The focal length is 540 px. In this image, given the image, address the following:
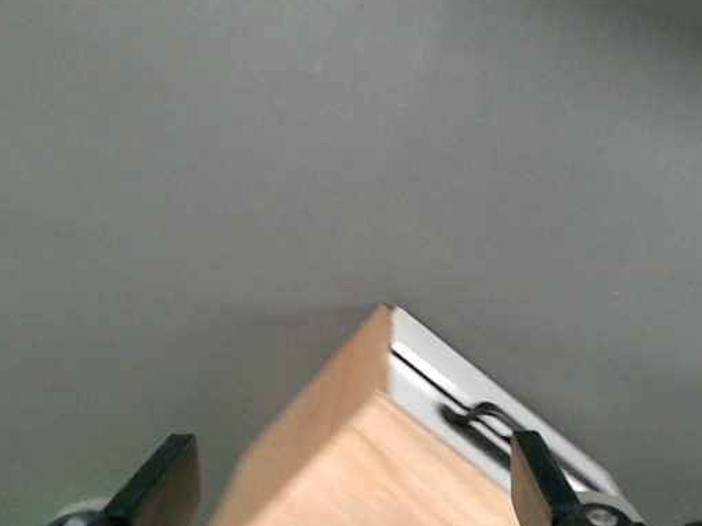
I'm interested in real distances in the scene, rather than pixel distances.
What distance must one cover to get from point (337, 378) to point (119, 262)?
0.276 m

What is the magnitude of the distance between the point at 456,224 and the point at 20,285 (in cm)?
48.9

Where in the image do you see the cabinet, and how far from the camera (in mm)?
[359,507], 415 mm

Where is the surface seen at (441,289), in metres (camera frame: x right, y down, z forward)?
(0.099, 0.030, 0.586)

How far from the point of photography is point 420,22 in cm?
52.0

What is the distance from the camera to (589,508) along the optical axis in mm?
108

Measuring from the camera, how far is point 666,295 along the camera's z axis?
566 mm

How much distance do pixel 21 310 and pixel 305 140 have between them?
379 millimetres

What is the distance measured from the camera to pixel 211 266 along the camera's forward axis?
1.971 ft

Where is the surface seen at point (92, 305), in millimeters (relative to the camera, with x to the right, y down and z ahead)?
(-290, 48, 623)

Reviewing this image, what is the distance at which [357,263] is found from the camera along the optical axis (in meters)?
0.586

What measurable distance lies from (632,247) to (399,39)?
328 millimetres

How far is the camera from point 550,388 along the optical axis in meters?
0.603

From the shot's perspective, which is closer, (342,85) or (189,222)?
(342,85)

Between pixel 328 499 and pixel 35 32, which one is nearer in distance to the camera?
pixel 328 499

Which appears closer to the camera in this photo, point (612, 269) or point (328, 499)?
point (328, 499)

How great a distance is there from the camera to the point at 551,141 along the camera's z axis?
53.8 centimetres

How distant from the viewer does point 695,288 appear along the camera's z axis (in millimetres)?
562
